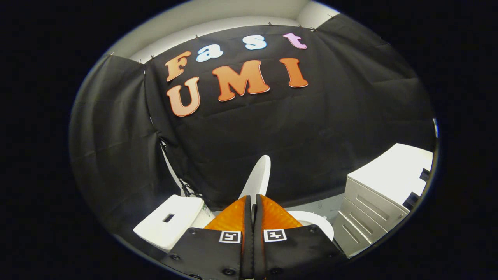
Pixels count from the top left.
Estimate the distance that separates the point at (292, 163) and the point at (276, 187). Answer in m. Use a full sentence.
Answer: The Euclidean distance from the point at (292, 163) to the point at (276, 187) measures 0.308 m.
Could you estimate how far the point at (218, 86) is from the camera in m? Use a full sentence.
Answer: Seen from the camera, the point at (218, 86) lies at a depth of 0.840 m.
Find the distance between the point at (218, 75) and the camera. Answer in m. Use a full sentence.
Answer: From the lens, the point at (218, 75) is about 0.811 m away.
Tell me if the point at (276, 187) is farther away than the point at (227, 51). Reply YES or NO.
Answer: YES
